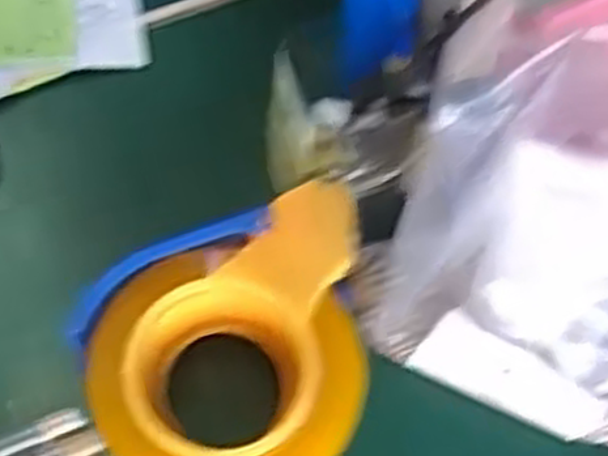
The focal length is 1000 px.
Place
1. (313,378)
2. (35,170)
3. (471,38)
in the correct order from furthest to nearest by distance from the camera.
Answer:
(35,170)
(313,378)
(471,38)

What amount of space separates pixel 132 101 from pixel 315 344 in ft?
0.646

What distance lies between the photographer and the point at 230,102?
0.554m

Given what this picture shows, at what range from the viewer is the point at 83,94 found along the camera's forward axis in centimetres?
54.1

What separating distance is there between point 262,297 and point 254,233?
0.030 metres

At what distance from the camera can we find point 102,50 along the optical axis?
548mm

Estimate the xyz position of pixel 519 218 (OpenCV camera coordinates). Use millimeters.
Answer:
(91, -4, 429)

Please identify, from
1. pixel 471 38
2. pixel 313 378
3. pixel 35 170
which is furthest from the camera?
pixel 35 170

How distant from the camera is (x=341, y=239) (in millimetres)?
443

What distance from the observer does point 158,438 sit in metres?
0.406

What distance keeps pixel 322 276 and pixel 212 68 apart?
0.179 m

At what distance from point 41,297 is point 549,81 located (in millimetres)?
268

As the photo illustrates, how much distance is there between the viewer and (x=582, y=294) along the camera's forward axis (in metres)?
0.427

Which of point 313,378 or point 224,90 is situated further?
point 224,90

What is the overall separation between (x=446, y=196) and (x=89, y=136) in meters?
0.207

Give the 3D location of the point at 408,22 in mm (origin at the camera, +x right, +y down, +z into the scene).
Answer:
(44, -86, 420)

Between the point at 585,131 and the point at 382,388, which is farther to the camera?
the point at 382,388

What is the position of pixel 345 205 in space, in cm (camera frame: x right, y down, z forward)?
(1.9, -1.0, 44.8)

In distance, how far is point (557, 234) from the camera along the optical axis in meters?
0.427

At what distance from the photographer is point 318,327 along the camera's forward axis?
0.428m

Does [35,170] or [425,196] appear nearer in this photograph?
[425,196]

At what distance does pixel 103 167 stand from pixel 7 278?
0.080 m

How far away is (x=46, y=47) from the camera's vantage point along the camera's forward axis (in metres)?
0.537
